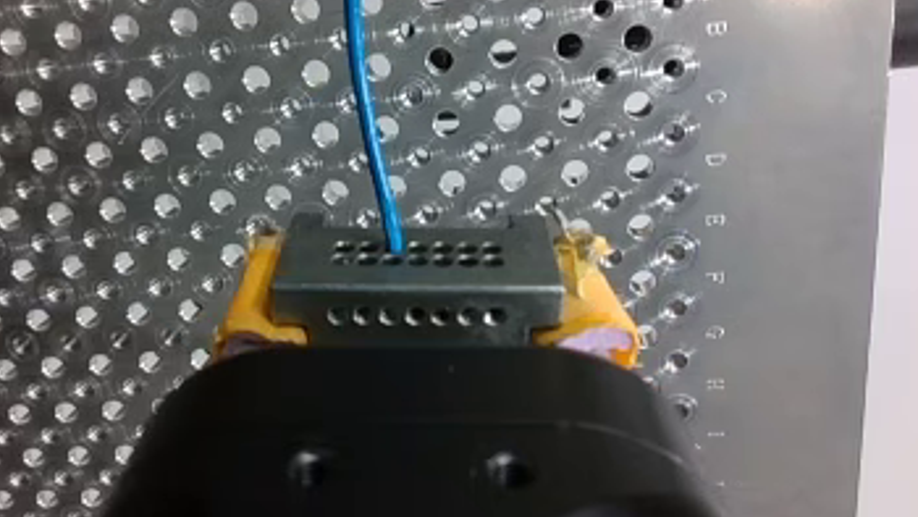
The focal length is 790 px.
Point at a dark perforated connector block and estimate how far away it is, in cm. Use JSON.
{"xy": [468, 292], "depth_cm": 11.1}
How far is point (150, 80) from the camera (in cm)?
26.3
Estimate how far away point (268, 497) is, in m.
0.07
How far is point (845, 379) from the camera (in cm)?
29.2
